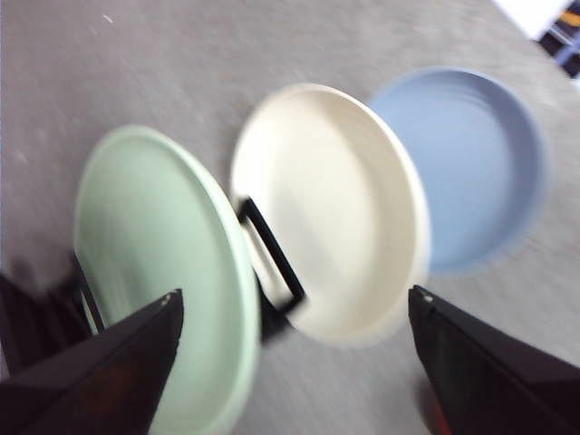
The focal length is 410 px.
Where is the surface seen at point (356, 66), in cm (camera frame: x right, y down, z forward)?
(9.0, -22.8, 62.1)

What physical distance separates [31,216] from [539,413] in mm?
427

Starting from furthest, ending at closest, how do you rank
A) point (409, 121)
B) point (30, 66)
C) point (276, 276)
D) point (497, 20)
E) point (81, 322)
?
point (497, 20)
point (30, 66)
point (409, 121)
point (276, 276)
point (81, 322)

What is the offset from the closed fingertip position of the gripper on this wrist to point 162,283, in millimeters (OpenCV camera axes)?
(-92, 18, 150)

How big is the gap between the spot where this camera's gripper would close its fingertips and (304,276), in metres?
0.242

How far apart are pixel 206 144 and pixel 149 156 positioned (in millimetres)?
213

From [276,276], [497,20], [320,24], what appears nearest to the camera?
[276,276]

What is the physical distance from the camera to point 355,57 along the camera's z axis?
0.631 metres

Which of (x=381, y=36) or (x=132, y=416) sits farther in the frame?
(x=381, y=36)

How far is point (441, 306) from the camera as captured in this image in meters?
0.114

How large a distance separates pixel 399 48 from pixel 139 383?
0.686 m

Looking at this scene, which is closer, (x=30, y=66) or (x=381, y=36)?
(x=30, y=66)

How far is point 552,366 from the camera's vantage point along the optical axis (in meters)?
0.083

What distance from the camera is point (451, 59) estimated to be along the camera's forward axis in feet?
2.292

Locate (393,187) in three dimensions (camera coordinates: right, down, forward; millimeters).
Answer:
(68, -22, 289)

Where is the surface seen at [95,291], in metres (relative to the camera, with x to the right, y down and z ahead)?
(-0.154, 0.056, 0.316)

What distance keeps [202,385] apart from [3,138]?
341mm

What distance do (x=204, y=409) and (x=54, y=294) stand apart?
0.559 ft

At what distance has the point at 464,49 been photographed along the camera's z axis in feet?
2.383

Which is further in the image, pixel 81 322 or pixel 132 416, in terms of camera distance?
pixel 81 322

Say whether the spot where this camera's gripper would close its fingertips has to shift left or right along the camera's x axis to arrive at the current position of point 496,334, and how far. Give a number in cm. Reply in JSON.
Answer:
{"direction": "right", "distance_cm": 4.7}

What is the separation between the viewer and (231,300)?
0.235 m

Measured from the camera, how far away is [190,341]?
266mm

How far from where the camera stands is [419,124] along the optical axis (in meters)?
0.432

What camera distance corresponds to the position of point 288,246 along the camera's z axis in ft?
1.255

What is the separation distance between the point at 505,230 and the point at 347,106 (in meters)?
0.197

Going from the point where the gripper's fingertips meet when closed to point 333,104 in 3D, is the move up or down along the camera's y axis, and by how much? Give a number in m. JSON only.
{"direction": "up", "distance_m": 0.113}
